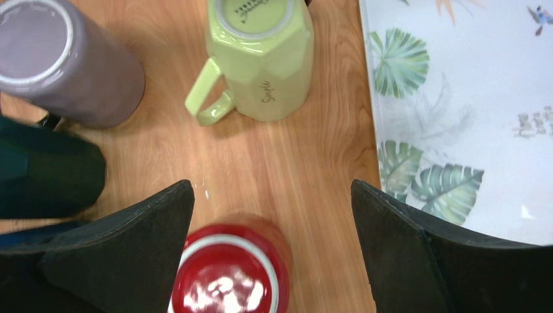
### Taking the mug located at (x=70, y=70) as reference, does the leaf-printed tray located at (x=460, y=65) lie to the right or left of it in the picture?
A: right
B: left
A

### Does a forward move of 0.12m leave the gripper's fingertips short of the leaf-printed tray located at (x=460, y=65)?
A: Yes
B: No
A

